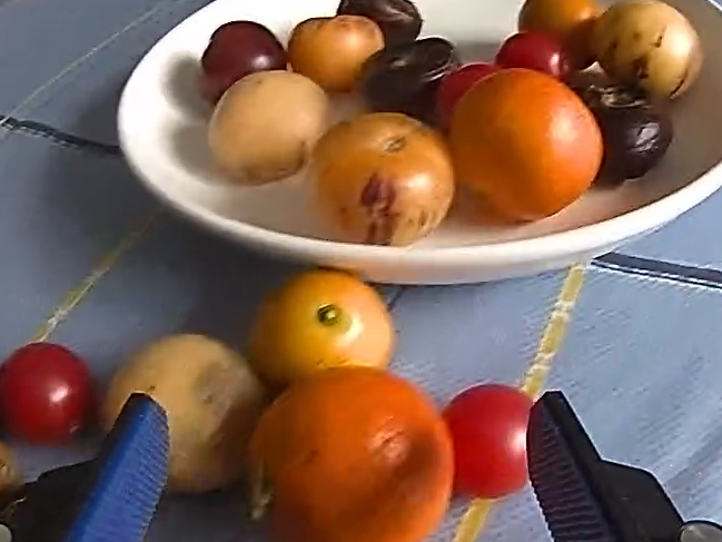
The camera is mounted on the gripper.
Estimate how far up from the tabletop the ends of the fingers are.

Approx. 45 millimeters.

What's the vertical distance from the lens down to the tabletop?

Approx. 158 millimeters.

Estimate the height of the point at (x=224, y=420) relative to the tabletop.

Approx. 24 millimeters.

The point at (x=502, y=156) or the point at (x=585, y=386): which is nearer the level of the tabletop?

The point at (x=585, y=386).

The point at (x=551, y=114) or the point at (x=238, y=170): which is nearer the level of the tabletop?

The point at (x=238, y=170).

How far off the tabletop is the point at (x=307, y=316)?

Approx. 36 millimeters.

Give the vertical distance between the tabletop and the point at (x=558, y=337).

Approx. 0 millimeters.

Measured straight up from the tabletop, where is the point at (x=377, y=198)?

Approx. 38 millimeters.

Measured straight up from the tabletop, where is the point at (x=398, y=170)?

Approx. 42 millimeters.

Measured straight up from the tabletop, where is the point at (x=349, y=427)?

Approx. 42 millimeters.

